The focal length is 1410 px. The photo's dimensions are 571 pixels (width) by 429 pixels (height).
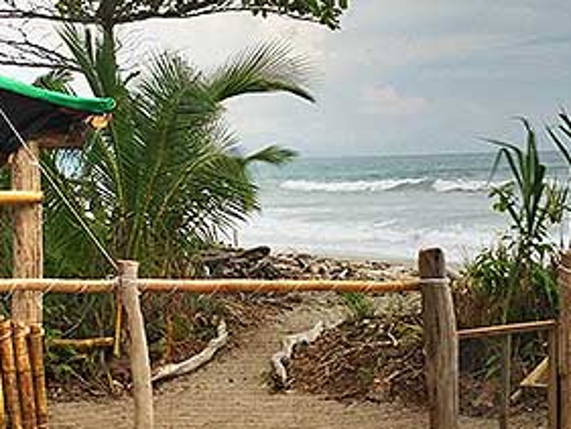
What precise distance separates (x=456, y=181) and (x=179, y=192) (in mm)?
32598

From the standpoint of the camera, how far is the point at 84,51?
11.0 m

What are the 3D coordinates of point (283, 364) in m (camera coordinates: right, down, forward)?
(-0.02, 1.08, 10.16)

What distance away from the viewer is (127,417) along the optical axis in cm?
905

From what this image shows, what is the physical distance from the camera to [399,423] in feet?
27.9

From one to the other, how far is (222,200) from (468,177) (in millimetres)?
34335

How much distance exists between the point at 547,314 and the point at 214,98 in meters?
3.41

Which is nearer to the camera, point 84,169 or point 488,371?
point 488,371

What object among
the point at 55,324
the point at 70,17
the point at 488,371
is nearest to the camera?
the point at 488,371

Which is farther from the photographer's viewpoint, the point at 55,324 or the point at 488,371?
the point at 55,324

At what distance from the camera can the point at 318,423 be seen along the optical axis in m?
8.77

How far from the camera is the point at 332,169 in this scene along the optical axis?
5952cm

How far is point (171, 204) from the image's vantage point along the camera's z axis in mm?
10837

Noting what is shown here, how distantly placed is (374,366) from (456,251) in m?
20.6

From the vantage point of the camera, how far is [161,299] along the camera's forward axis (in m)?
11.2

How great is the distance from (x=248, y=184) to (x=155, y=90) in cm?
108

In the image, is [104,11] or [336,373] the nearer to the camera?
[336,373]

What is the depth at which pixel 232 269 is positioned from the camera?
14.2 meters

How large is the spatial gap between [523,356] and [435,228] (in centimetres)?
2523

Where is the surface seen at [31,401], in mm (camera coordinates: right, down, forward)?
(-1135, 836, 6270)

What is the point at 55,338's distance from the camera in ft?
33.4

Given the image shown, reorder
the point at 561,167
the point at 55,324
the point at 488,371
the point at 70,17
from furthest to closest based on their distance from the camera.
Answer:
the point at 561,167 > the point at 70,17 > the point at 55,324 > the point at 488,371

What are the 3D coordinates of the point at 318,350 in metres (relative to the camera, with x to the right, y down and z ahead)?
(0.23, 0.99, 10.29)
